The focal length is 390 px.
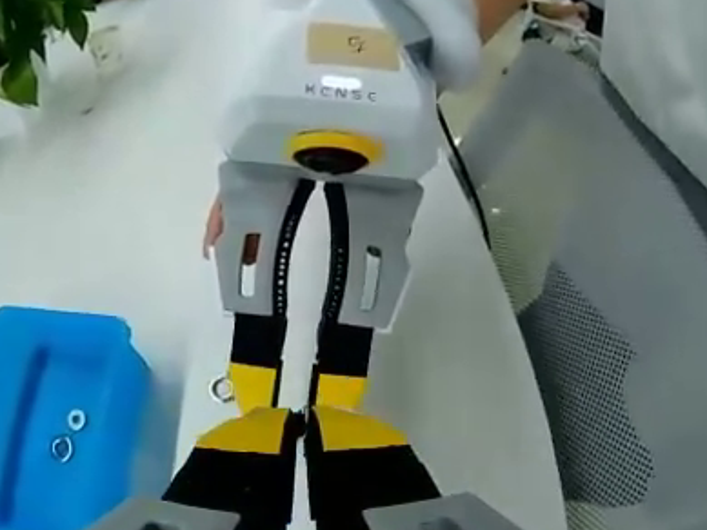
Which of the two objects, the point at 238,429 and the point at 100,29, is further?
the point at 100,29

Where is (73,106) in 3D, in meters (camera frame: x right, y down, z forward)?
(-0.448, -0.256, 0.459)

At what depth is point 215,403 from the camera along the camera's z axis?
219mm

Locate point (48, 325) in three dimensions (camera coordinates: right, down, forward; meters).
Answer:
(-0.200, 0.046, 0.193)

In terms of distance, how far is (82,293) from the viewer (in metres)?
0.26

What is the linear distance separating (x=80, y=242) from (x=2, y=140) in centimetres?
38.3

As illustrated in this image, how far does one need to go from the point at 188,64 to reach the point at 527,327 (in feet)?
2.06

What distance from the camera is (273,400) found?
0.507ft

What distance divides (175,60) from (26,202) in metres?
0.39

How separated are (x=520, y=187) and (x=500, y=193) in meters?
0.02

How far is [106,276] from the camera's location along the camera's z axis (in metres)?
0.27

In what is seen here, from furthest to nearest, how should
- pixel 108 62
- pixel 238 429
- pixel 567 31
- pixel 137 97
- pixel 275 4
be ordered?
1. pixel 567 31
2. pixel 275 4
3. pixel 108 62
4. pixel 137 97
5. pixel 238 429

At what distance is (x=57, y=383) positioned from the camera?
204 mm

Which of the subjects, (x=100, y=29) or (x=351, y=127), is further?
(x=100, y=29)

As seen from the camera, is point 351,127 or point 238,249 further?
point 238,249

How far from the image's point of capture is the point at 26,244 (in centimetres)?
28.2

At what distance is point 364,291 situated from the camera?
0.16 meters

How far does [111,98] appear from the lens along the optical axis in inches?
18.43

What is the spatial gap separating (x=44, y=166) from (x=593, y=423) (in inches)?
25.32

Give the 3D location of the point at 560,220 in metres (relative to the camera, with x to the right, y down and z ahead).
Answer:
(0.178, -0.034, 0.291)

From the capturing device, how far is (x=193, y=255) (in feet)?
0.96

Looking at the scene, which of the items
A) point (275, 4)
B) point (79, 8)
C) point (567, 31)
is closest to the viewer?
point (79, 8)

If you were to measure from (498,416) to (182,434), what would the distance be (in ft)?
0.66
